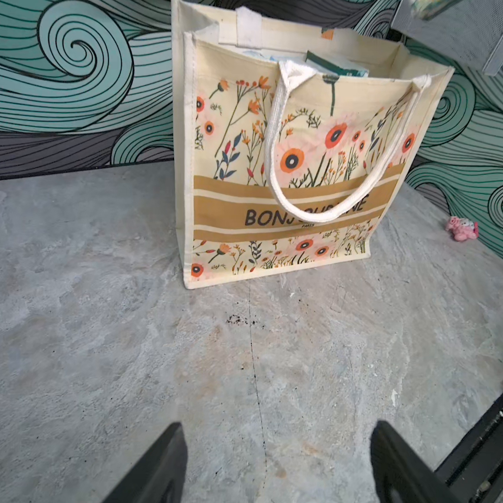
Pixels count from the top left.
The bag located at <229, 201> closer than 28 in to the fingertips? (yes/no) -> yes
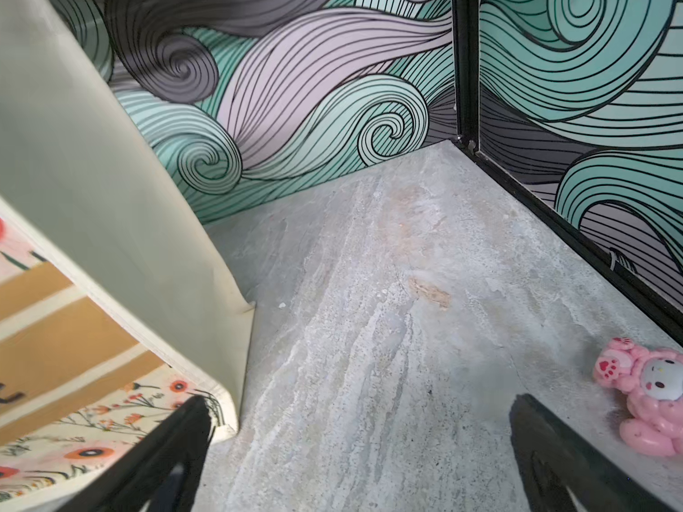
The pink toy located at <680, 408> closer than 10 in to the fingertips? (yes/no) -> yes
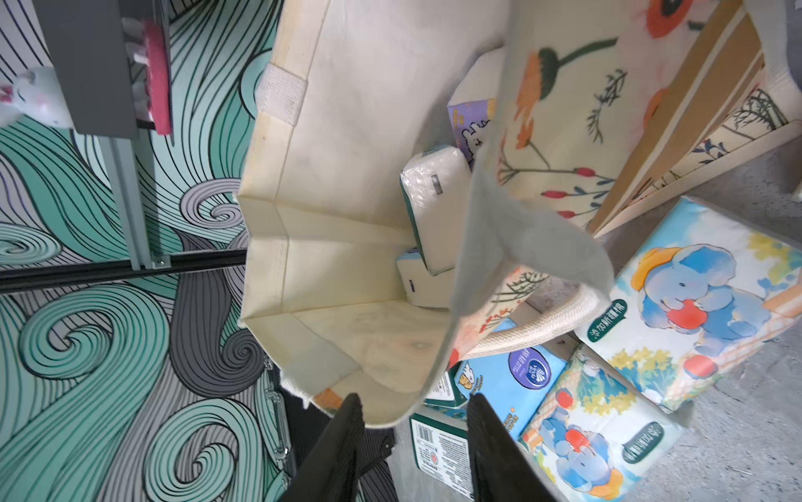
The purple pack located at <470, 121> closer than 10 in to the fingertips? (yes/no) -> yes
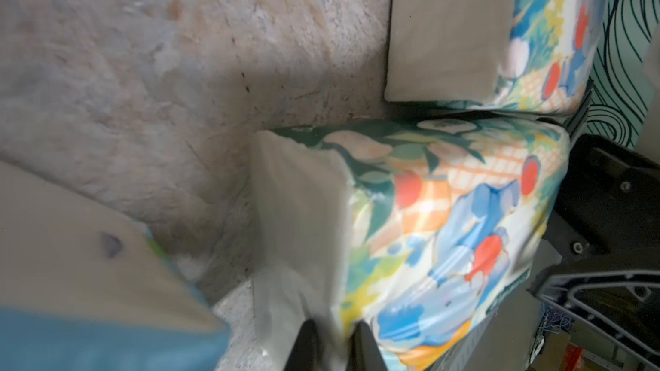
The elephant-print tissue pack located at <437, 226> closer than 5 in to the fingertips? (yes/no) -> yes
